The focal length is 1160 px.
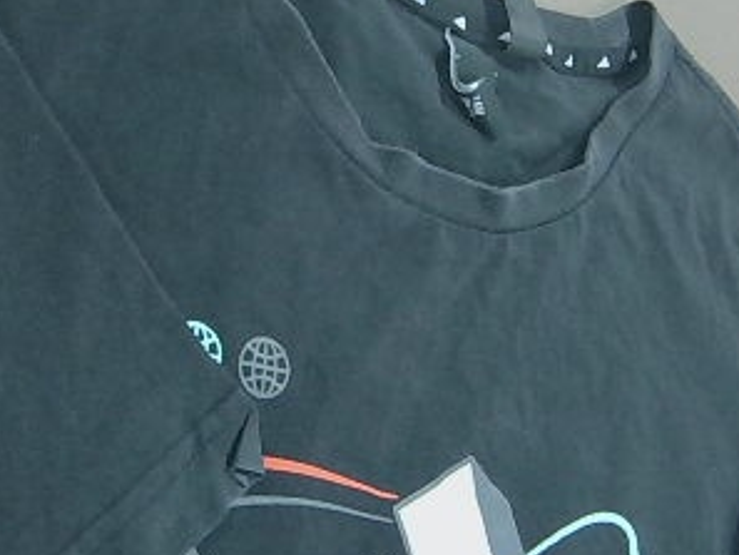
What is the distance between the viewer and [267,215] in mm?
343

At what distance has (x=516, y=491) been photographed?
1.260ft

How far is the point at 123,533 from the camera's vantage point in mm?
297

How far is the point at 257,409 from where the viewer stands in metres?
0.330

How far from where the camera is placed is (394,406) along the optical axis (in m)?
0.359

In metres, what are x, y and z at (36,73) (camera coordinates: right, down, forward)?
(-0.090, -0.055, 0.305)

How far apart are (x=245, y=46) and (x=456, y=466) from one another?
0.482 ft

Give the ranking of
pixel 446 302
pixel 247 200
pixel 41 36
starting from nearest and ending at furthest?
pixel 41 36, pixel 247 200, pixel 446 302

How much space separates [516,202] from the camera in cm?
40.3

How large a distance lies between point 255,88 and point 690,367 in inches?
8.22

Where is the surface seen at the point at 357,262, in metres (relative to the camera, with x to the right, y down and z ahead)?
(-0.004, -0.005, 0.360)

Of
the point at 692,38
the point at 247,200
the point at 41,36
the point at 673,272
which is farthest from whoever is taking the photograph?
the point at 692,38

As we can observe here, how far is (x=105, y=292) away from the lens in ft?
1.003

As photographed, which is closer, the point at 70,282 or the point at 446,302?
the point at 70,282

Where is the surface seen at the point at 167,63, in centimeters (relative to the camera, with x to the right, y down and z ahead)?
(-5.9, -6.2, 33.1)

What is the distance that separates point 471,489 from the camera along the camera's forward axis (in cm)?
37.3

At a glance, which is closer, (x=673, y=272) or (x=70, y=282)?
(x=70, y=282)

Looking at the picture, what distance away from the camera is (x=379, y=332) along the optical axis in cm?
36.0

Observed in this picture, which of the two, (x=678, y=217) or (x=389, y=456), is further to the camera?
(x=678, y=217)

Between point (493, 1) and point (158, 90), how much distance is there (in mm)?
151

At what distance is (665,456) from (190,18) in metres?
0.234

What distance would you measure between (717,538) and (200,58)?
0.854ft
